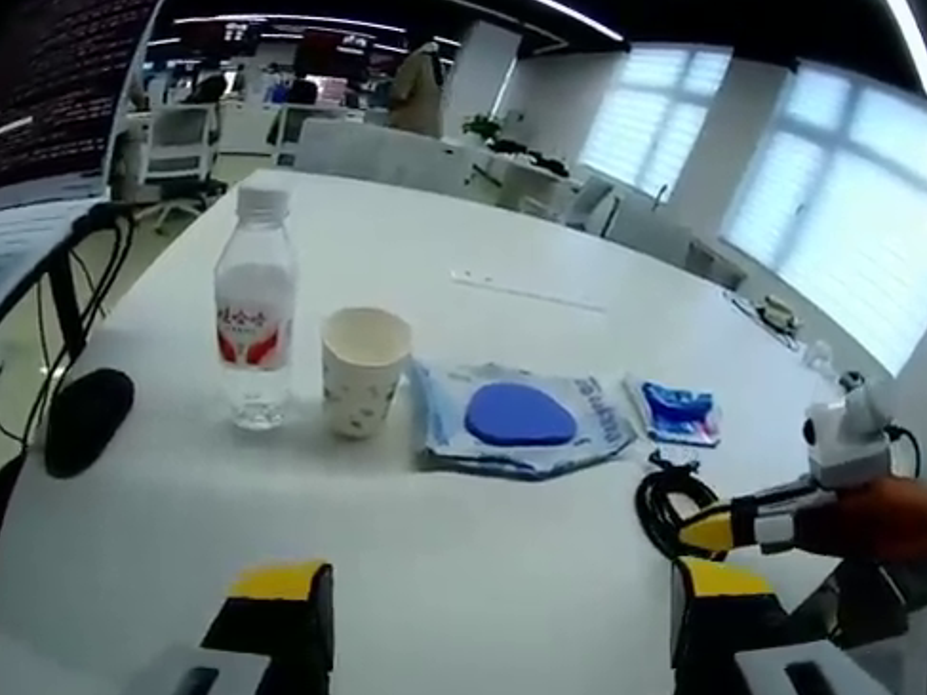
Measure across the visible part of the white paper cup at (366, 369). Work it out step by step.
Physical size ≈ 9.3 cm
Opposite edges: (366, 309), (366, 436)
Size in the image = 436 - 309 = 127 px
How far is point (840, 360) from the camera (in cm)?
185.9
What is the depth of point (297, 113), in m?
1.81
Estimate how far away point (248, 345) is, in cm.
20.9
